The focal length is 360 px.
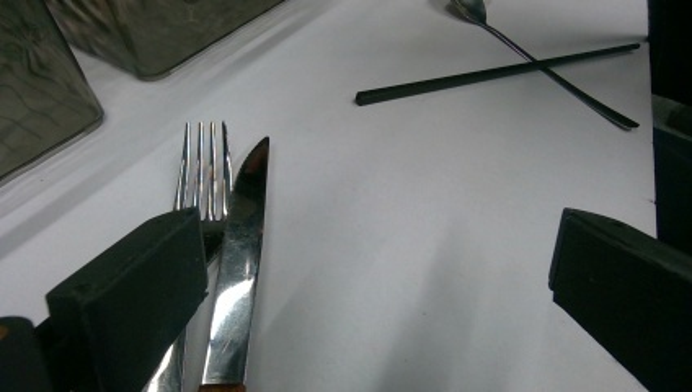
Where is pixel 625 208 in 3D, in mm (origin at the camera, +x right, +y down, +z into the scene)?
(138, 6, 174)

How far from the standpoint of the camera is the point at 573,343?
5.12 inches

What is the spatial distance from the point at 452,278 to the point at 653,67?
0.277 m

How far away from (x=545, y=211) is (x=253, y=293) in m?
0.137

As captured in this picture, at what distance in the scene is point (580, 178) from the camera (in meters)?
0.183

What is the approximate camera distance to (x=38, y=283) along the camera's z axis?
0.124 metres

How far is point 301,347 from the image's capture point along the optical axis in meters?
0.120

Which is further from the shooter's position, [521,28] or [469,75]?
[521,28]

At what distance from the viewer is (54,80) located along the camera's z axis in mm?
147

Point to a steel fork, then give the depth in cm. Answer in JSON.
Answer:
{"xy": [203, 172], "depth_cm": 16.0}

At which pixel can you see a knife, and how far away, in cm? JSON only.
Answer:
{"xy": [239, 245], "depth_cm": 13.5}

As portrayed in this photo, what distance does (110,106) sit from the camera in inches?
7.11

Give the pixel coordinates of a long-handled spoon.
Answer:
[472, 10]

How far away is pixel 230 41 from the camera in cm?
22.7

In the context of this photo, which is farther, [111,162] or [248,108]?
[248,108]

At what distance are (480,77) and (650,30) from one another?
0.196 m

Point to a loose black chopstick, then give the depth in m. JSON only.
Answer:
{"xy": [488, 74], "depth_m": 0.229}

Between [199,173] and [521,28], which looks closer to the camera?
[199,173]

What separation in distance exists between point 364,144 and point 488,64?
0.407 ft

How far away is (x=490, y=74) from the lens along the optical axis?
229 millimetres

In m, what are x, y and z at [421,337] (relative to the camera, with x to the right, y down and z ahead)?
(0.027, 0.050, 0.126)
